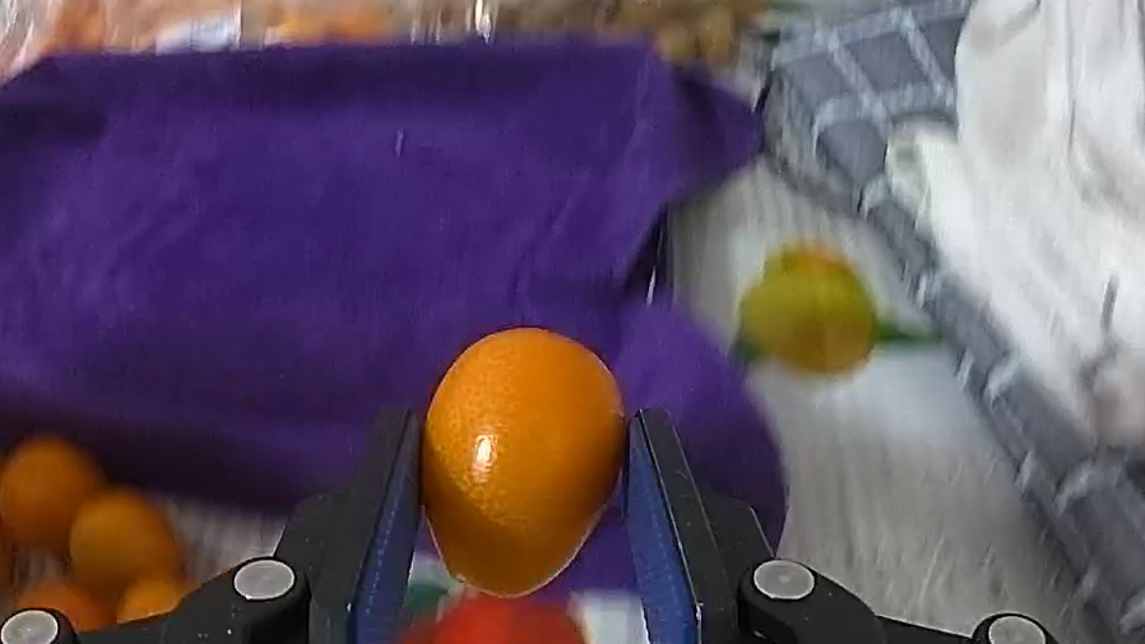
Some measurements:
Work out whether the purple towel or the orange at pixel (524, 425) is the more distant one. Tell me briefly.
Probably the purple towel.
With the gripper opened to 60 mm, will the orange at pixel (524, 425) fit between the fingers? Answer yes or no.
yes
